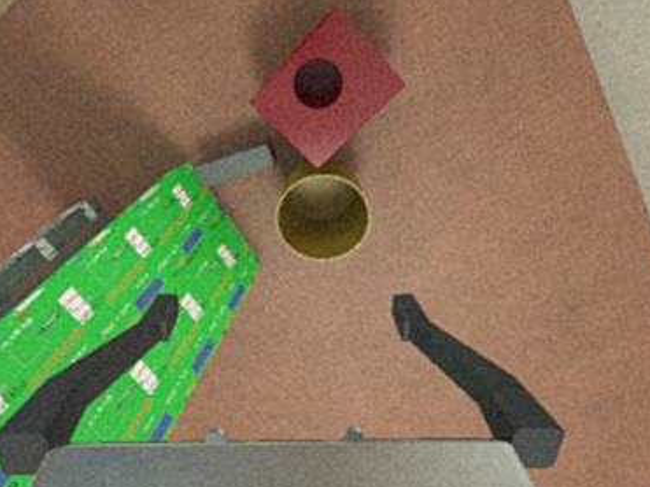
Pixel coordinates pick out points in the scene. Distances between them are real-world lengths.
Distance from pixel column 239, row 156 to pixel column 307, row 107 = 7 cm
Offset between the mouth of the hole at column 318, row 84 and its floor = 3 cm
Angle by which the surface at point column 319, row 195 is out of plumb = 90 degrees
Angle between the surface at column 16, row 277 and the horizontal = 90 degrees
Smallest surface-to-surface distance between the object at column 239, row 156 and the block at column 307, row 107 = 2 cm
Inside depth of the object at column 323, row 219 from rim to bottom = 5 cm
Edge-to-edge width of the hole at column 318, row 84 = 3 cm
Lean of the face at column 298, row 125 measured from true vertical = 90 degrees
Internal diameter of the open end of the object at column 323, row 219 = 6 cm
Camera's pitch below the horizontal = 61 degrees
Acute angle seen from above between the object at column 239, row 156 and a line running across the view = 17 degrees
